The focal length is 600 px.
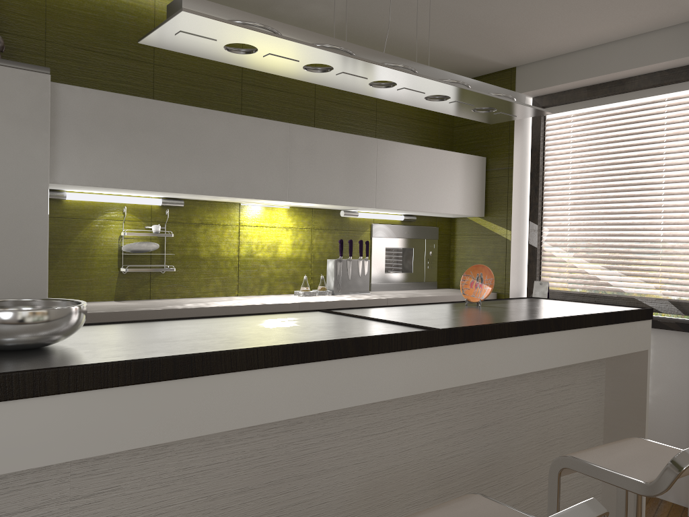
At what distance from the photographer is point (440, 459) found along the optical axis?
223 cm

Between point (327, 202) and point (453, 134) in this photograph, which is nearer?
point (327, 202)

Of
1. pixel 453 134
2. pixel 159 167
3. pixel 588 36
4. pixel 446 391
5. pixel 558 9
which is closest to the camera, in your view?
pixel 446 391

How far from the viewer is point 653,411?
11.2 ft

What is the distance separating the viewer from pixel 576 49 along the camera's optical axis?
148 inches

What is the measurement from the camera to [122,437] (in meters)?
1.29

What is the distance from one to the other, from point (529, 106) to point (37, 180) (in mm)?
2019

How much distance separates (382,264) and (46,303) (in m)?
2.79

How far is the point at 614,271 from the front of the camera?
382cm

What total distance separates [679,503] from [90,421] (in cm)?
332

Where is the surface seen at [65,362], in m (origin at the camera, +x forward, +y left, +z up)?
(1.28, 0.60, -0.22)

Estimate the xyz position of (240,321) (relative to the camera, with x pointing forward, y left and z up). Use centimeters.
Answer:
(202, 35, -21)

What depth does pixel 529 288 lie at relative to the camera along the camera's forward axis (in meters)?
4.25

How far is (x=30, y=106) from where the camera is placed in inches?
93.3

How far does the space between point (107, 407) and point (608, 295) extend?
11.0 ft

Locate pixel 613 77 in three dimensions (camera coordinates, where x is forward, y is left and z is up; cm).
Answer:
(372, -168, 113)

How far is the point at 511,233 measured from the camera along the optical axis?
13.7 feet

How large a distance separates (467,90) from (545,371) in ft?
4.18

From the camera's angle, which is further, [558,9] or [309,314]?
[558,9]

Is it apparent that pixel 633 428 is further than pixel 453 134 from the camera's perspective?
No

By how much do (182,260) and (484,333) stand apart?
1857 mm

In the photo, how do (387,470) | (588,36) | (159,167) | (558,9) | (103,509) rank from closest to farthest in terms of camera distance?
(103,509)
(387,470)
(159,167)
(558,9)
(588,36)

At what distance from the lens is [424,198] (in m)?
3.96
